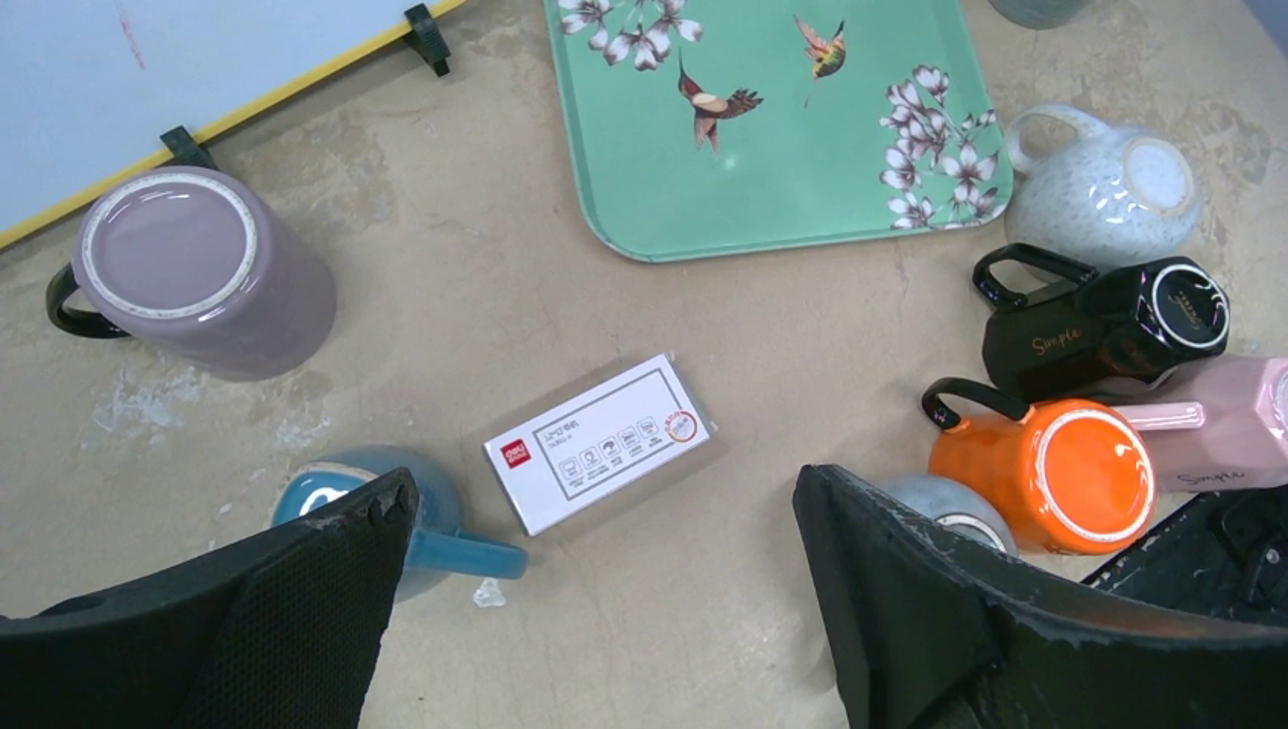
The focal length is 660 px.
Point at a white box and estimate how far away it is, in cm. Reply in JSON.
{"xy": [599, 442], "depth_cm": 35.1}
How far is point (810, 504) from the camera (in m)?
0.153
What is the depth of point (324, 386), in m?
0.367
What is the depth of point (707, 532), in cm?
38.5
